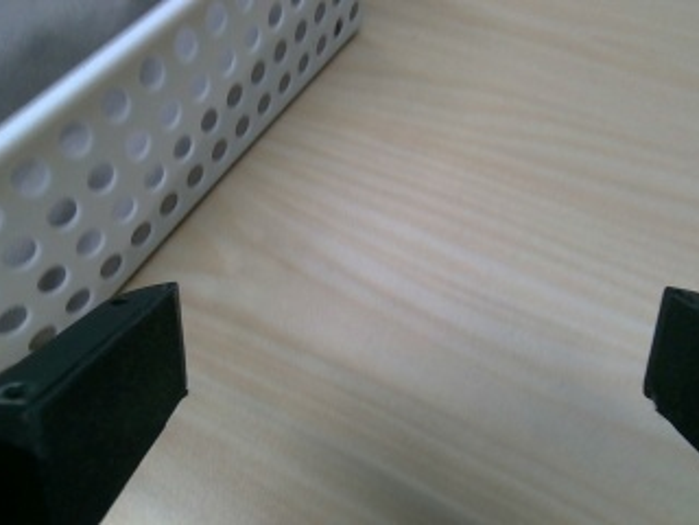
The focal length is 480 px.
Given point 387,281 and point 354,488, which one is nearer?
point 354,488

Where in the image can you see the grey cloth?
(1,55)

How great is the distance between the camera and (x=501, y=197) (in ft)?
0.610

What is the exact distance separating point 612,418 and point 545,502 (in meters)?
0.034

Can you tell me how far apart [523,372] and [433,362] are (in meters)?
0.030

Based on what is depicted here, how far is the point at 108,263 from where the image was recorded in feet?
0.539

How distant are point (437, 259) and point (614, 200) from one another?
0.076 metres

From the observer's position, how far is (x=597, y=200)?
18.4 centimetres

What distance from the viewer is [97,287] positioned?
0.164 metres

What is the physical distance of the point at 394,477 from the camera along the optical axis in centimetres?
14.1

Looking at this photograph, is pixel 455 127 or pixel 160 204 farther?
pixel 455 127

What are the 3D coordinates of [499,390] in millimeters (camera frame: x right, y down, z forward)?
(49, 42, 153)

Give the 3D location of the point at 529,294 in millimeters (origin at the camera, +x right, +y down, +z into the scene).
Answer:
(65, 11, 168)

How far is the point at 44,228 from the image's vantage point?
0.136 meters

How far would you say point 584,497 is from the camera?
0.438 feet

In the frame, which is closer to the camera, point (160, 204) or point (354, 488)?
point (354, 488)

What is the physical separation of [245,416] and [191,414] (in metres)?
0.017

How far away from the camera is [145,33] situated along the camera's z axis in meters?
0.136
